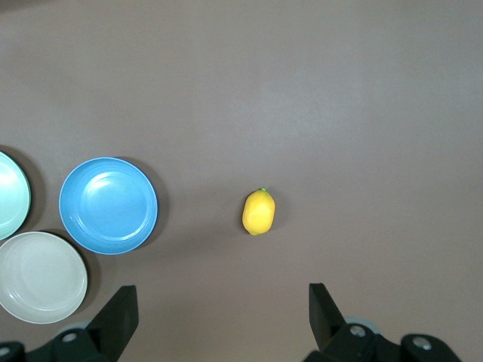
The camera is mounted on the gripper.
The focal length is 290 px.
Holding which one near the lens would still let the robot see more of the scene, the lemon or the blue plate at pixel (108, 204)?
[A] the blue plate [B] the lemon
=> B
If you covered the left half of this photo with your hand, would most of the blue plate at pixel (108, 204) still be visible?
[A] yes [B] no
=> B
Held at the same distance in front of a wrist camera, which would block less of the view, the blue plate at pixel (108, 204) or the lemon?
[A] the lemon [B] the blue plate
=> A
